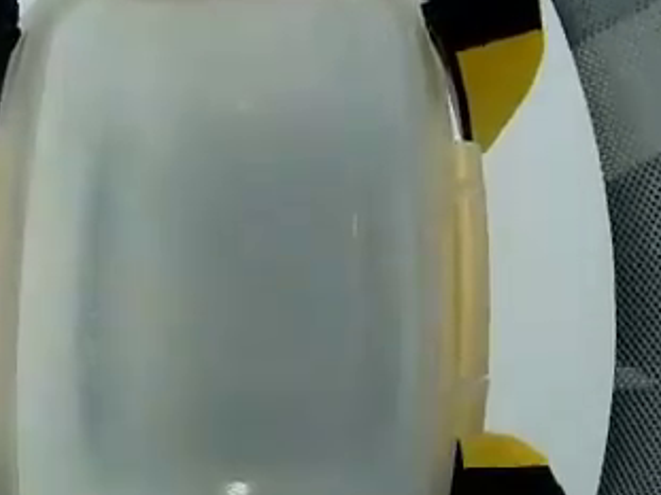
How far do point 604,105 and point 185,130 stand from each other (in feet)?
0.736

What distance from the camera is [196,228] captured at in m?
0.137

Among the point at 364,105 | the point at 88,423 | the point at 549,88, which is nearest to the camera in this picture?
the point at 88,423

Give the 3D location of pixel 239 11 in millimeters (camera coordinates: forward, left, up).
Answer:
(141, 29, 83)

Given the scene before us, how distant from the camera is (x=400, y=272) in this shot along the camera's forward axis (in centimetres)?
14.6

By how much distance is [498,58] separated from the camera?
0.091m

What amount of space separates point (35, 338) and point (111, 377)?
2.9 cm

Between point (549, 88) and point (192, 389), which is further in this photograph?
point (549, 88)

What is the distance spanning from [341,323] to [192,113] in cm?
8.4

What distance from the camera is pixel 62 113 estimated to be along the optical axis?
129mm

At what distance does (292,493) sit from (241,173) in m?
0.107

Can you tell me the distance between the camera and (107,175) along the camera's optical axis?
0.435 ft

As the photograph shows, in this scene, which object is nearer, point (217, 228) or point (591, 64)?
point (217, 228)

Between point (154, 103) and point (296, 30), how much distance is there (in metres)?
0.056

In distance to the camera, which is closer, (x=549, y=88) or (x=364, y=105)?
(x=364, y=105)

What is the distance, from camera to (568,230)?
18.2 cm

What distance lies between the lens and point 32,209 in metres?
0.124

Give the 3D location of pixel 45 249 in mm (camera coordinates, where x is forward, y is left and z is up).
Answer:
(125, 91, -2)

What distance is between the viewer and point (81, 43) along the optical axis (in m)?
0.130

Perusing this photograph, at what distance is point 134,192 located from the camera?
5.29 inches

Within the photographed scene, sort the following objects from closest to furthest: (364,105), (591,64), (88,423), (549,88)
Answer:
(88,423), (364,105), (549,88), (591,64)

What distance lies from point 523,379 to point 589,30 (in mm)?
190

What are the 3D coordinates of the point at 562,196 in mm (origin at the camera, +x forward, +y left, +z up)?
(184, -106, 21)
